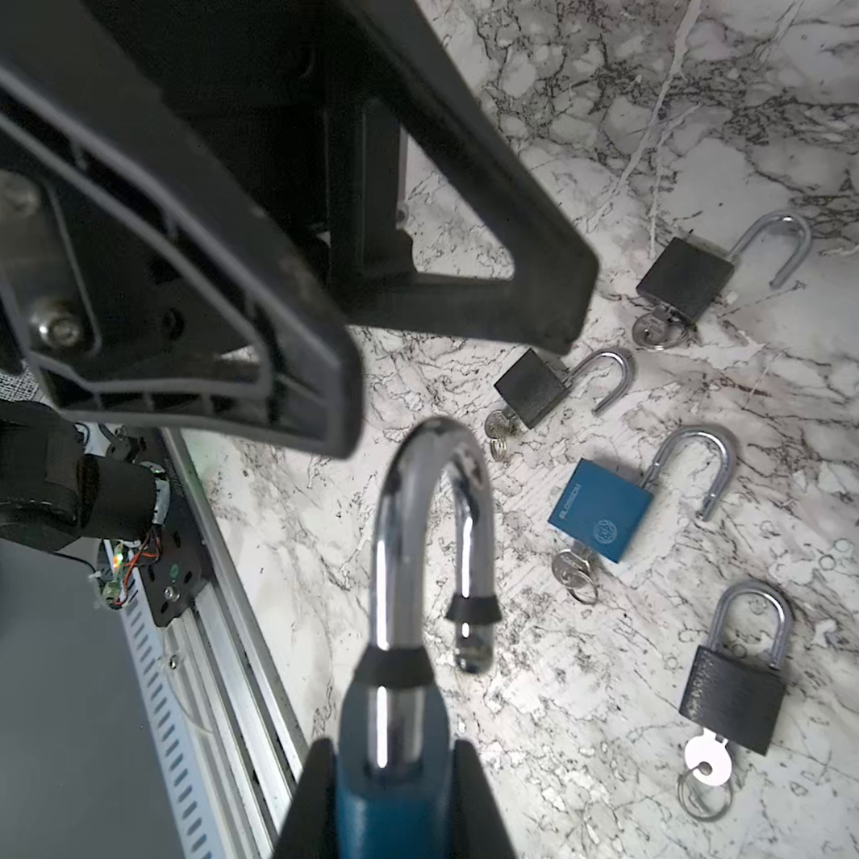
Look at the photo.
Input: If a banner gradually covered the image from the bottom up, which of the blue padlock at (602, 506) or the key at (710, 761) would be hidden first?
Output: the key
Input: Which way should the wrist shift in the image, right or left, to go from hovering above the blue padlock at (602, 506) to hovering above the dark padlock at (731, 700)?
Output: right
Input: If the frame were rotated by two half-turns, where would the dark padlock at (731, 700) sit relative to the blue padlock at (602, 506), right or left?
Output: right
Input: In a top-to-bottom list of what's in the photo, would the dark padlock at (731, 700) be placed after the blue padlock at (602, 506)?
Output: yes
